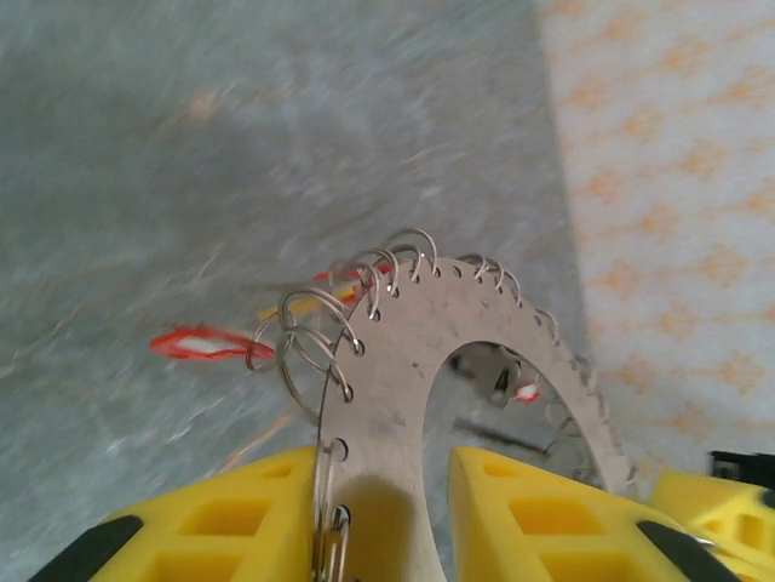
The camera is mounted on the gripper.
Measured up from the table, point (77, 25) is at 0 cm.
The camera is 21 cm above the table.
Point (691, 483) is 18 cm above the table.
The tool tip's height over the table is 15 cm.
